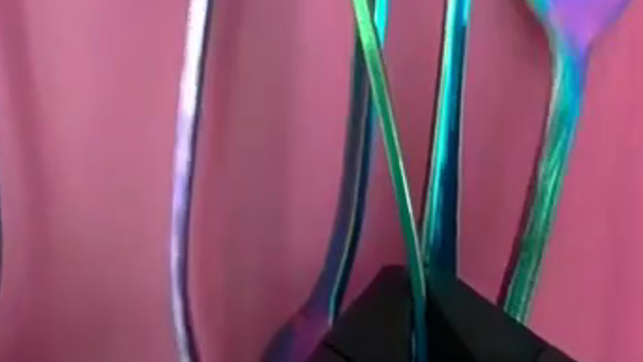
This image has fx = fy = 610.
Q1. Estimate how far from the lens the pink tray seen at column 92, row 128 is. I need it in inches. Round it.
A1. 4 in

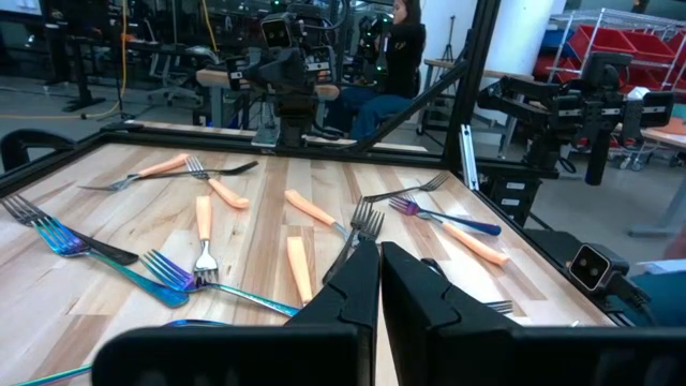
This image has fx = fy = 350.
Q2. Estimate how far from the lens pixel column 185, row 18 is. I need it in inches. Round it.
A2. 153 in

